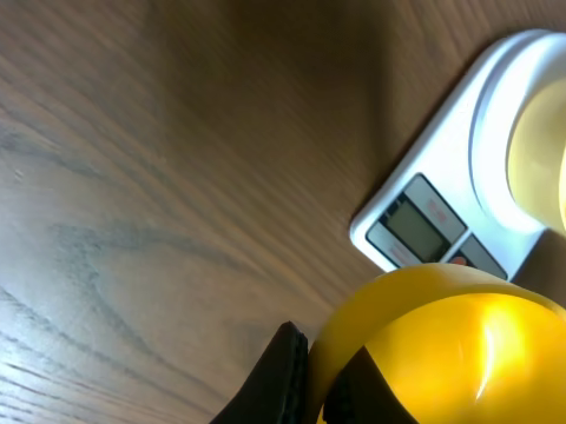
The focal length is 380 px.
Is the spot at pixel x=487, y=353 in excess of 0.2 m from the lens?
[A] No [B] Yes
[A]
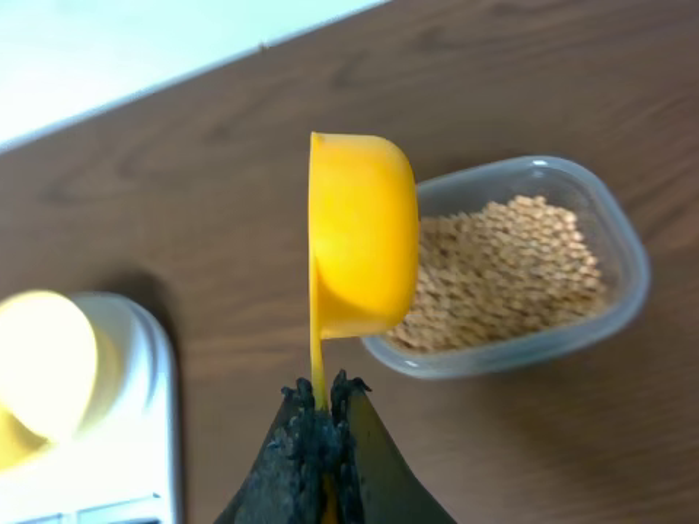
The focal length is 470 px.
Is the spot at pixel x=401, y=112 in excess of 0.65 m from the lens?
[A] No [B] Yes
[A]
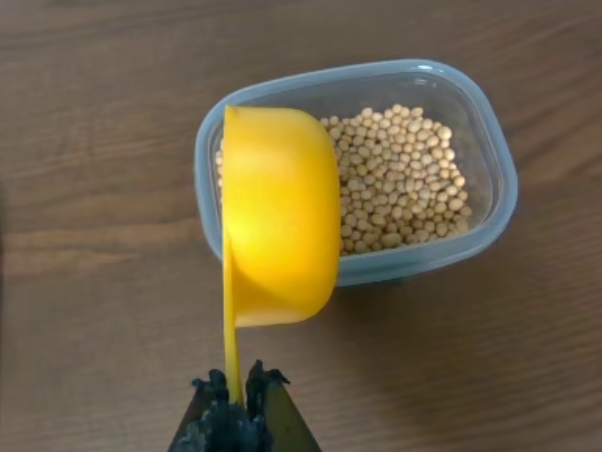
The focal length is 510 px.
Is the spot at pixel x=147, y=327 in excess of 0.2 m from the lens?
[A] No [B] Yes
[B]
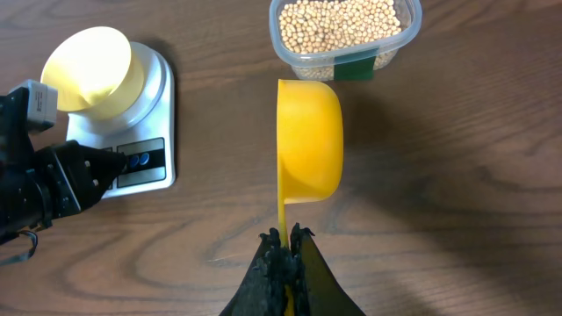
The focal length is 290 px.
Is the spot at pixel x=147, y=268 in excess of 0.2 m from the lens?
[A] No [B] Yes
[B]
